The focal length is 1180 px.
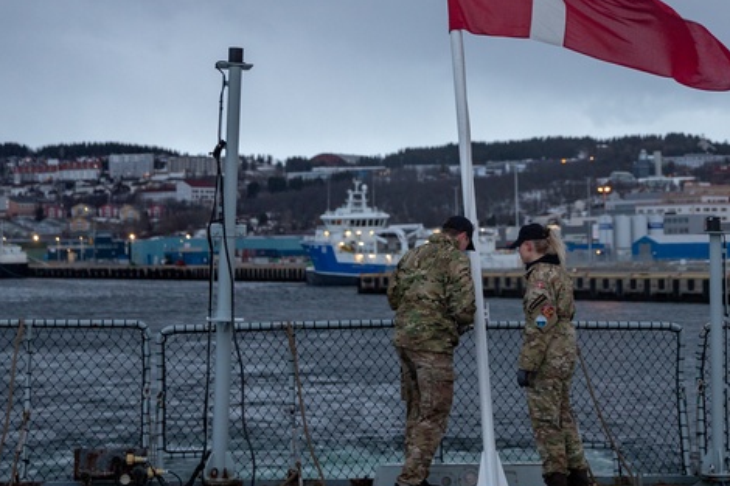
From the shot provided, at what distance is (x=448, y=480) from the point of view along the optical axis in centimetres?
885

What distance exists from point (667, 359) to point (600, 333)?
1014 centimetres

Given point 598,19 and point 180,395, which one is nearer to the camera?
point 598,19

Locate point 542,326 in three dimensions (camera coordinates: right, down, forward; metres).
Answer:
(1.24, 0.58, 8.17)

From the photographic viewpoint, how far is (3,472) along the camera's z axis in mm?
17776

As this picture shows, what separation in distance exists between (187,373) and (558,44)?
27514mm

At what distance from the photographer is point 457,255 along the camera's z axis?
8265 millimetres

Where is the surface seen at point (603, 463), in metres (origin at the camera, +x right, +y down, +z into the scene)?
(3.14, 2.89, 15.49)

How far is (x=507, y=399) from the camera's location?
2689 centimetres

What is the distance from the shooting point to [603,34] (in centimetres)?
855

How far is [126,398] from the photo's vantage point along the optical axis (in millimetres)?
27535

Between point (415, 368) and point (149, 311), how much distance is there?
68709mm

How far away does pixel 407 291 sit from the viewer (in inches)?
328

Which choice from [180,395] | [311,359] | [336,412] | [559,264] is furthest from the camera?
[311,359]

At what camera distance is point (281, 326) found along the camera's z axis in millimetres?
9706

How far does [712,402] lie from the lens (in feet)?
29.0

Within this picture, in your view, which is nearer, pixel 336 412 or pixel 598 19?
pixel 598 19

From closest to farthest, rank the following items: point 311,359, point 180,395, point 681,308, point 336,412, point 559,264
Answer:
point 559,264, point 336,412, point 180,395, point 311,359, point 681,308

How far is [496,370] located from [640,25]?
26.8 meters

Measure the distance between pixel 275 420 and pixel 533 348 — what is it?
16.2 meters

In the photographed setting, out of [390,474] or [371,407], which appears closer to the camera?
[390,474]

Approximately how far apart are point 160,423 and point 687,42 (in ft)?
16.2

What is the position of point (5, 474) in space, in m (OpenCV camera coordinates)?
(-5.14, 3.30, 17.81)
